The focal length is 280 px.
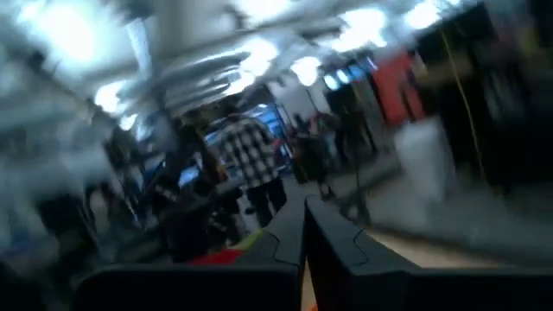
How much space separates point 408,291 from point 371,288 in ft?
0.04

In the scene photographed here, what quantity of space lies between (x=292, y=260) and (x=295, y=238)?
0.035 feet

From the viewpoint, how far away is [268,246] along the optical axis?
6.5cm

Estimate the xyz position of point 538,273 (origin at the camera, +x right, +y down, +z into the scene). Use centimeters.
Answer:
(3.2, 1.4, 3.4)

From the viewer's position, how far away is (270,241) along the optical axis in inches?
2.67

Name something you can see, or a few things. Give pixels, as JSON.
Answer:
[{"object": "checked shirt", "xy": [246, 160]}]

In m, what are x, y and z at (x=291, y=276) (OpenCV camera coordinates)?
(0.002, 0.015, 0.034)

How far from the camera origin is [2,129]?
273.8 cm

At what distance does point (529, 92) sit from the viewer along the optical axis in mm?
2000

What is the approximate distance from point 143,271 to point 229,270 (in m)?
0.01

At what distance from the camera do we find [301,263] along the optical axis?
0.203 ft

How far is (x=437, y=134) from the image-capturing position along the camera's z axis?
256.3 cm

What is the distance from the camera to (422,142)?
2603 millimetres

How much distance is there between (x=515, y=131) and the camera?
2075 millimetres
